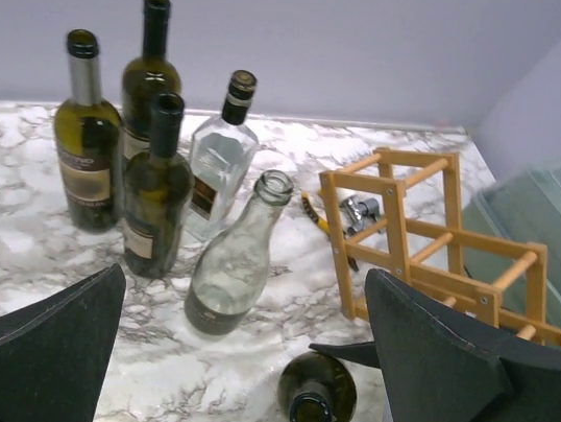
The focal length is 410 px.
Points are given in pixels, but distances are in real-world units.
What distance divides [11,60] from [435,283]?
0.68 metres

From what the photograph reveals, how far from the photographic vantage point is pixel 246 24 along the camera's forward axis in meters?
0.66

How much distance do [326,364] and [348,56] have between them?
585 mm

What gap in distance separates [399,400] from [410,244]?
67.3 cm

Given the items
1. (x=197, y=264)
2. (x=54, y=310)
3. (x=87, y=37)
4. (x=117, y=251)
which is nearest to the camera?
(x=54, y=310)

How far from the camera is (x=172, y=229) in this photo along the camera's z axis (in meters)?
0.47

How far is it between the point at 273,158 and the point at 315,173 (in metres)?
0.08

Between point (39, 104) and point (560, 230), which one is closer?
point (560, 230)

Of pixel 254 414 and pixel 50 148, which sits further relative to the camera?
pixel 50 148

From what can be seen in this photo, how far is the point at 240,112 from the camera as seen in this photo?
1.464 ft

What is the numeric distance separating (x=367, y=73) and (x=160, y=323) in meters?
0.60

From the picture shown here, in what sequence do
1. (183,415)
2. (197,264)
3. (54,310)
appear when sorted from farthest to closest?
(183,415), (197,264), (54,310)

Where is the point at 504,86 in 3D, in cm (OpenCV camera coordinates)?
(50.0, -27.8, 93.9)

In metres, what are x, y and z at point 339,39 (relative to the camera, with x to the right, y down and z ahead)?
(0.102, -0.299, 0.725)

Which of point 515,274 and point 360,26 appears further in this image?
point 360,26

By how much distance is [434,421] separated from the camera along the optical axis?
92mm

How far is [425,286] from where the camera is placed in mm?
491

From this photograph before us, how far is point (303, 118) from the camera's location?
857mm

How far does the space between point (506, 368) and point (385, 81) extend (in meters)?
0.84

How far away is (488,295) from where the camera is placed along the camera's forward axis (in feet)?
1.39

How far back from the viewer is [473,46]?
815 millimetres

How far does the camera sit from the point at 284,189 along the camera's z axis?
33.3 cm

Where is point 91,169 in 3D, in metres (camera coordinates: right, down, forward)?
(-0.216, -0.047, 0.458)
